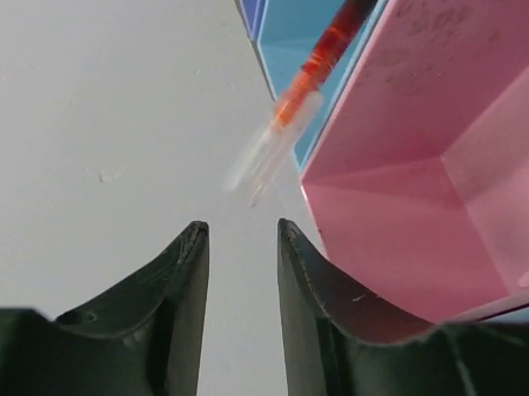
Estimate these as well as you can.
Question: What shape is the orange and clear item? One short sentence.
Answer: It is long and thin, like a stick.

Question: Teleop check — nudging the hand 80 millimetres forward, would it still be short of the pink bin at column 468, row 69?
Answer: no

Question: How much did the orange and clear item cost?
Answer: Can't tell from the photo.

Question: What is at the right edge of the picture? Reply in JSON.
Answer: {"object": "pink open bin"}

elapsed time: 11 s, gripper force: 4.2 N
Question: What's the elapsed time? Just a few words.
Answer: 11 s

